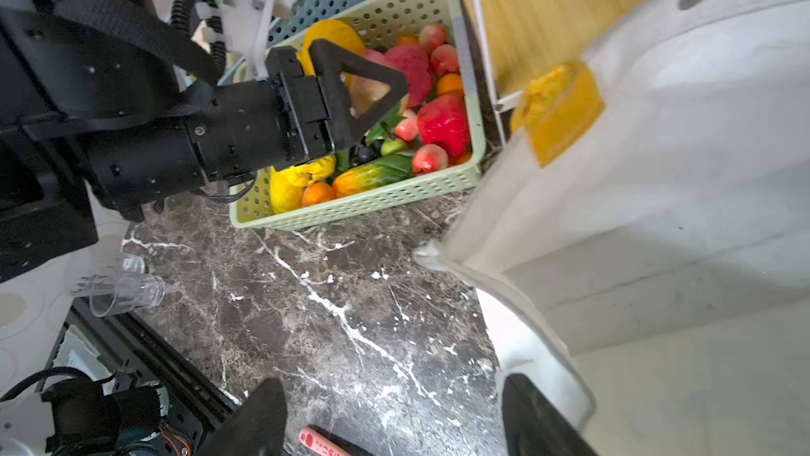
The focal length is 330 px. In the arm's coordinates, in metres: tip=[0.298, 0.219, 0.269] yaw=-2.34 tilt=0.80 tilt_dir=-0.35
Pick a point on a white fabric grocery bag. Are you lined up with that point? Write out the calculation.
White fabric grocery bag: at (672, 251)
Going straight down, the gripper lands at: (491, 323)
Error right in the image ~ 0.154 m
Error up in the image ~ 0.059 m
Image right, in the arm's axes = (cos(yaw), sin(yaw)) = (cos(-2.34), sin(-2.34)) = (-0.696, -0.718)
Image up, in the arm's axes = (-sin(yaw), cos(yaw)) = (0.718, -0.696)
Move = error right * image right + error up * image up = 0.154 * (-0.696, -0.718) + 0.059 * (0.718, -0.696) = (-0.065, -0.152) m
Target = tip + move = (0.298, 0.219) + (-0.065, -0.152) = (0.233, 0.067) m
Length of the move = sqrt((-0.065)**2 + (-0.152)**2) = 0.165 m
Lined up (within 0.02 m)? 0.165 >= 0.02, so no
